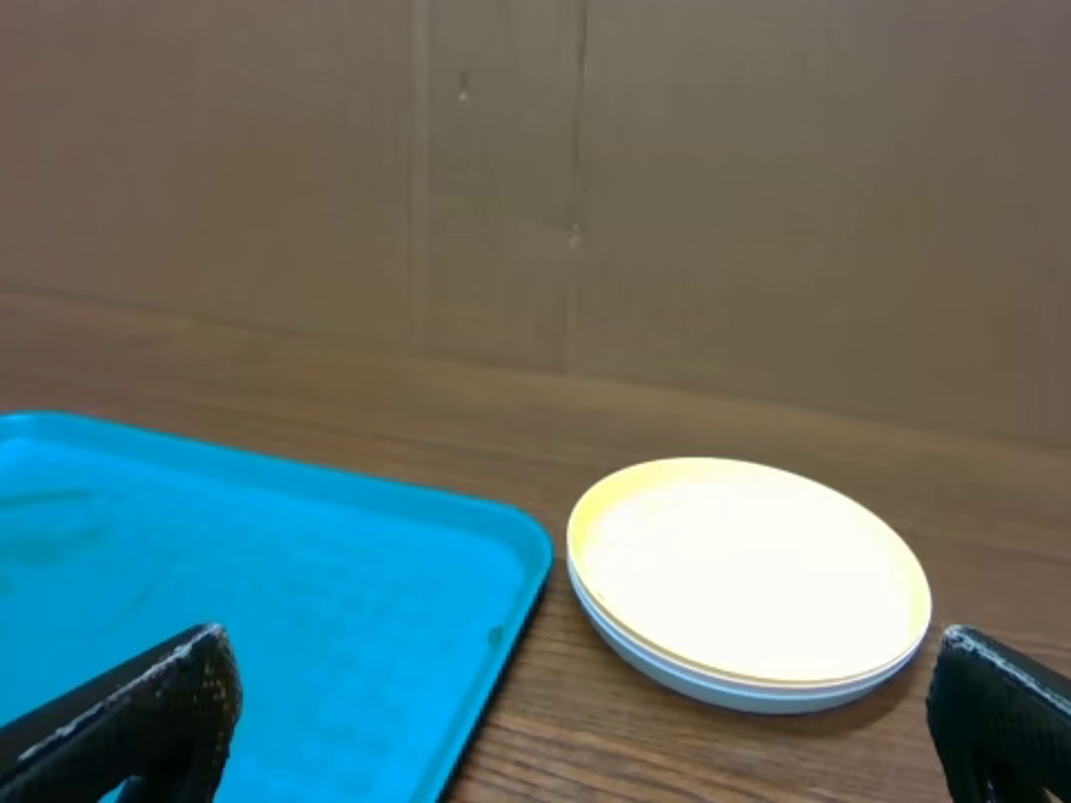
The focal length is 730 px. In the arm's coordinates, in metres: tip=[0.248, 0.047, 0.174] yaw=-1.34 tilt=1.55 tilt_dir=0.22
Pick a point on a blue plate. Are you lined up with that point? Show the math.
Blue plate: at (79, 534)
Going straight down, the gripper lands: below the picture
Error right in the picture ≈ -0.271 m
Error up in the picture ≈ 0.259 m
Picture right, in the arm's axes = (cos(yaw), sin(yaw)) = (cos(-1.34), sin(-1.34)) = (0.229, -0.973)
Picture up, in the arm's axes = (-sin(yaw), cos(yaw)) = (0.973, 0.229)
Move = error right × picture right + error up × picture up = -0.271 × (0.229, -0.973) + 0.259 × (0.973, 0.229) = (0.190, 0.323) m
Goal = tip + move = (0.248, 0.047) + (0.190, 0.323) = (0.438, 0.370) m
Distance to move = √(0.190² + 0.323²) = 0.375 m
Lined up (within 0.02 m)? 0.375 ≥ 0.02, so no
